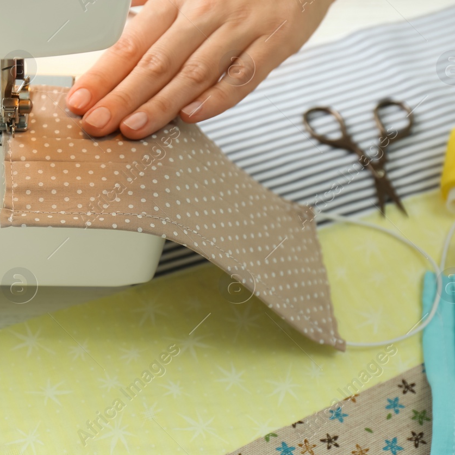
1. What is the distance between the camera and the cloth face mask at (170,206)?
47.3 cm.
2. Depth of the metal scissors at (363,156) from the viewer?
60.5 cm.
3. What's the camera depth reading for pixel (399,332)?
53.3 cm.
